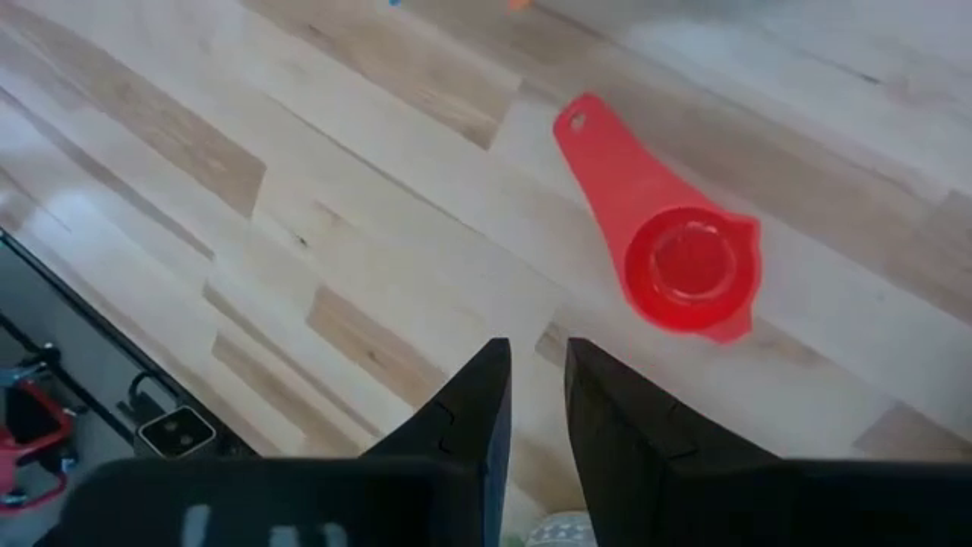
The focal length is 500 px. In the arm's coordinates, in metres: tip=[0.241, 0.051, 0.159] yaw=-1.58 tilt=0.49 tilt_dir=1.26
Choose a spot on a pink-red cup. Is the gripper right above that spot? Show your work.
Pink-red cup: pixel (685, 266)
Going straight down, the gripper lands at: (657, 254)
Offset right in the image ≈ 0.014 m
Offset up in the image ≈ -0.005 m
Image right, in the arm's axes = (cos(yaw), sin(yaw)) = (cos(-1.58), sin(-1.58)) = (-0.009, -1.000)
Image up, in the arm's axes = (-sin(yaw), cos(yaw)) = (1.000, -0.009)
Move = offset right × image right + offset up × image up = 0.014 × (-0.009, -1.000) + (-0.005) × (1.000, -0.009) = (-0.005, -0.014) m
Target = tip + move = (0.241, 0.051) + (-0.005, -0.014) = (0.236, 0.037) m
Distance to move = √((-0.005)² + (-0.014)²) = 0.015 m
Lined up (within 0.02 m)? 0.015 < 0.02, so yes
